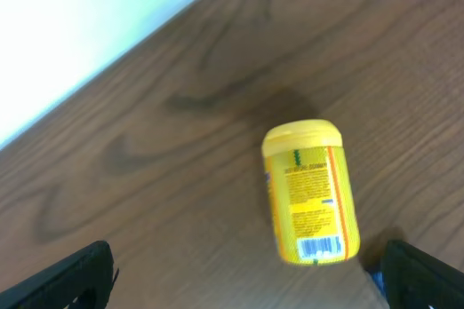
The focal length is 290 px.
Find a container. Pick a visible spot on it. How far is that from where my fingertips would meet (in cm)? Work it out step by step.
Where the fingertips would meet: pixel (242, 264), depth: about 9.5 cm
Container: pixel (315, 225), depth: about 18.0 cm
Ahead = object depth - fingertip depth = 18.0 - 9.5 = 8.5 cm
Right of the fingertips: about 4.5 cm
Down from the fingertips: about 0.7 cm
Distance = sqrt(ahead^2 + right^2 + down^2) = sqrt(8.5^2 + 4.5^2 + 0.7^2) = 9.6 cm
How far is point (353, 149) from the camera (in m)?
0.24
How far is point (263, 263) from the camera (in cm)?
23.2
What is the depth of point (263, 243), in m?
0.23
